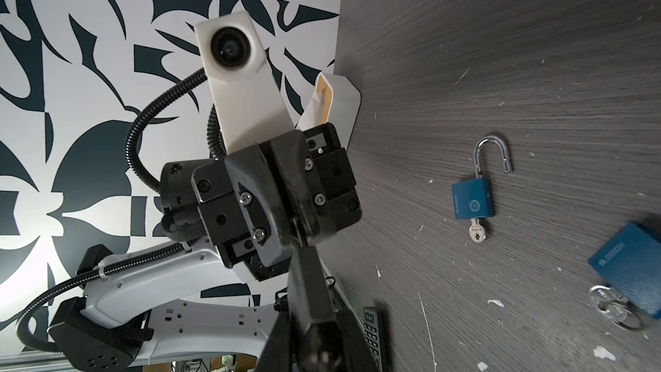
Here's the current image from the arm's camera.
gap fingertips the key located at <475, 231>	9.1 inches
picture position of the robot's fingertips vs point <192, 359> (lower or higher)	Higher
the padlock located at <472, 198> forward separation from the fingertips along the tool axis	6.3 inches
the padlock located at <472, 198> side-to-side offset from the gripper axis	Right 6.0 inches
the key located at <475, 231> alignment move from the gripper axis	Right 6.1 inches and down 3.3 inches
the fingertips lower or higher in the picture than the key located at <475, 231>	Lower
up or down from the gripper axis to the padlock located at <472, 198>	Down
